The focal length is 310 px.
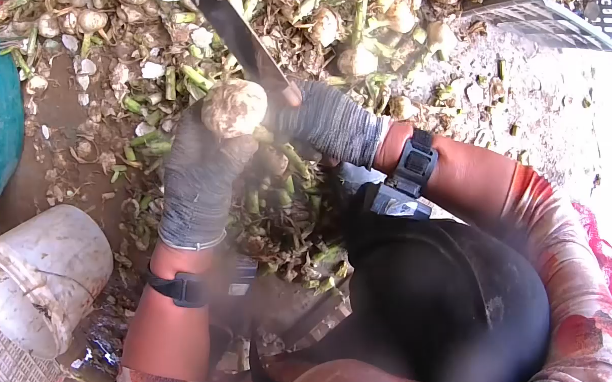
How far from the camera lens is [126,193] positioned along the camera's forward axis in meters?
0.523

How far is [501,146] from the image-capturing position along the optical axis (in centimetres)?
55.8

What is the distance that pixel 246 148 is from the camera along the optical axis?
0.257 metres

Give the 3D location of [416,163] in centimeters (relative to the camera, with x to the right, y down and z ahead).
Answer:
(10.6, -2.6, 28.5)

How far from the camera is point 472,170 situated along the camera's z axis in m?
0.276

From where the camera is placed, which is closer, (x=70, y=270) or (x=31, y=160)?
(x=70, y=270)

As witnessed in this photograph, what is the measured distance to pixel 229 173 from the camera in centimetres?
25.1

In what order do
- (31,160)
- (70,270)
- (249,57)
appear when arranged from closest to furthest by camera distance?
1. (249,57)
2. (70,270)
3. (31,160)

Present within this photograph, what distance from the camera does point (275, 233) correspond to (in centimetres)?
55.4

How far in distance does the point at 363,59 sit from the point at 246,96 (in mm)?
269

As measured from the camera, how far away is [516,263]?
0.172 meters

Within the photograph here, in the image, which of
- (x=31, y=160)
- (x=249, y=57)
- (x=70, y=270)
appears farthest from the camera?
(x=31, y=160)

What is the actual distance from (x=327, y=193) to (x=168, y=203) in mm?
328

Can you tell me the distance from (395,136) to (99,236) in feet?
1.937

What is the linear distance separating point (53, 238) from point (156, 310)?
36.2cm

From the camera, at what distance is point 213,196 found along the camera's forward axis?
0.828ft

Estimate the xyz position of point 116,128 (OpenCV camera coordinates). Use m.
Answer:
(-0.343, -0.117, 0.485)

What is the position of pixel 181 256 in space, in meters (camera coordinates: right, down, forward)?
(-0.113, 0.061, 0.265)

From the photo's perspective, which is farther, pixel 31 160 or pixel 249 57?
pixel 31 160

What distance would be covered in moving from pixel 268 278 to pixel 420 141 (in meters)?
0.467

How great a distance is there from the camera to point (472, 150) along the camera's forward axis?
280mm

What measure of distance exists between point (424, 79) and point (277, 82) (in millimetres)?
326
